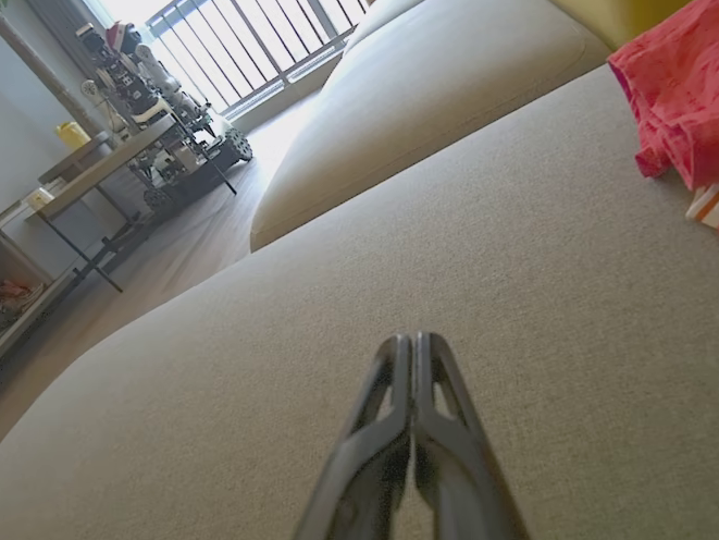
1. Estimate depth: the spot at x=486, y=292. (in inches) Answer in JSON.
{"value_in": 11}
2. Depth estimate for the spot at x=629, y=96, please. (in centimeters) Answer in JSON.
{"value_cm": 31}
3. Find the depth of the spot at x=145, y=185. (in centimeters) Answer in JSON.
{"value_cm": 329}
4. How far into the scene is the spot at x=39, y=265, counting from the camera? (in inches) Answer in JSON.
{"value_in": 102}
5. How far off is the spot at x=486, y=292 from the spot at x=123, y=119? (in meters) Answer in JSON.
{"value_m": 3.17}
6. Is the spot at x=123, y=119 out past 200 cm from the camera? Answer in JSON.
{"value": true}
